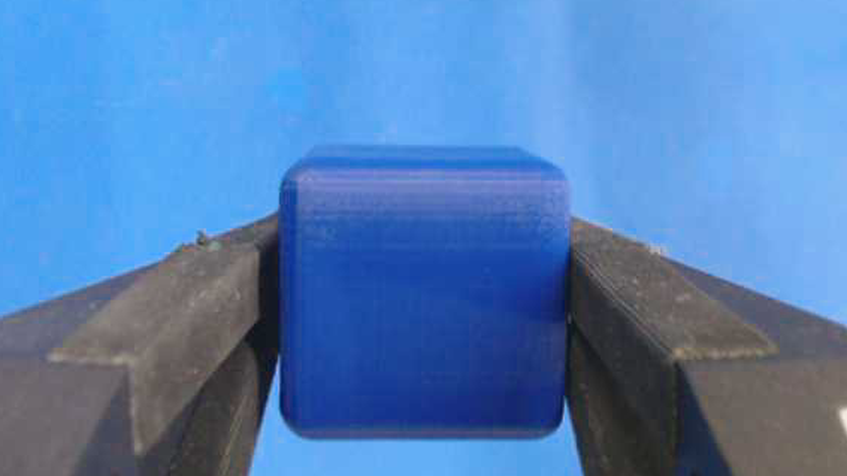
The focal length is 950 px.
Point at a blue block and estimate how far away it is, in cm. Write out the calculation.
Pixel: (423, 293)
Edges: (280, 291), (565, 291)
Apparent span = 565 - 280 = 285 px
Actual span: about 3.9 cm
Depth = focal length * actual span / apparent span = 950 * 3.9 / 285 = 13.0 cm
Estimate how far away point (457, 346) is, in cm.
12.9
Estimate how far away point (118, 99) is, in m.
0.266
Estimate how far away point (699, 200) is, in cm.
28.3
